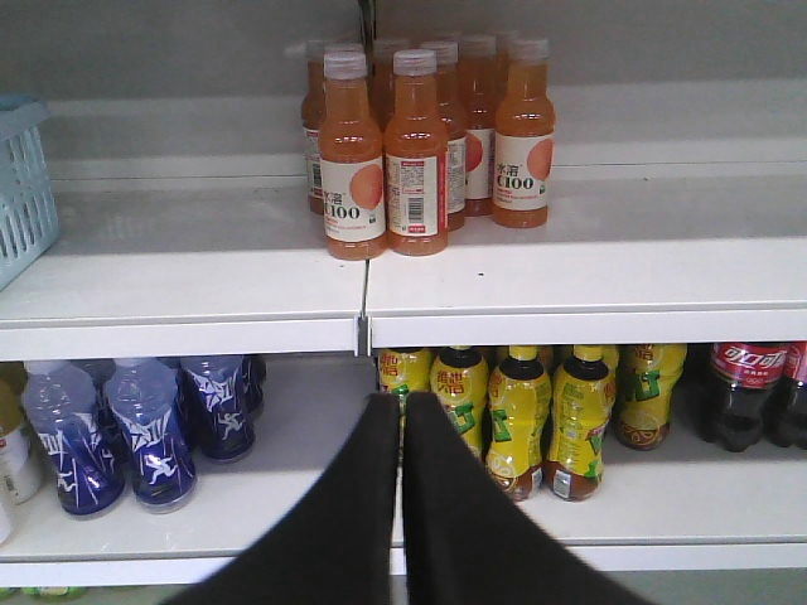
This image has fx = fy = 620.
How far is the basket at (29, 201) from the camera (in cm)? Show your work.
Real size: about 16.7 cm
Edge pixels: (29, 97), (29, 264)
Size in pixels = 264 - 97 = 167 px
Distance from the camera = focal length * real size / size in pixels = 620 * 16.7 / 167 = 62.0 cm
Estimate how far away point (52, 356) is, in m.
0.554
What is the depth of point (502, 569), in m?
0.064
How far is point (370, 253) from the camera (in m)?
0.643
